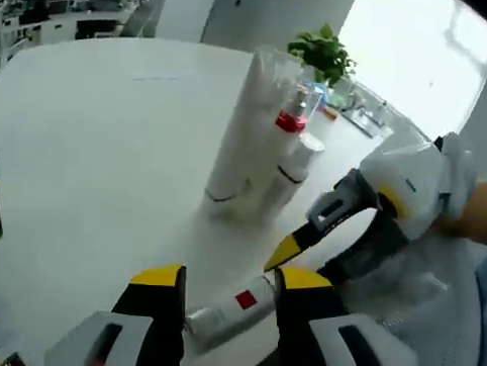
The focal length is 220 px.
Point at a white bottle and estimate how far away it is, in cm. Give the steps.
Pixel: (288, 177)
Edges: (276, 169), (300, 186)
Size in the image = √((300 − 276)² + (186 − 169)²) = 29 px
True size ≈ 3.0 cm
Distance = focal length × true size ÷ size in the image = 220 × 3.0 ÷ 29 = 22.8 cm
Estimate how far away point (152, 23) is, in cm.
218.3
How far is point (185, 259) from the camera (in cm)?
19.4
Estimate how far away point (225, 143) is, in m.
0.18
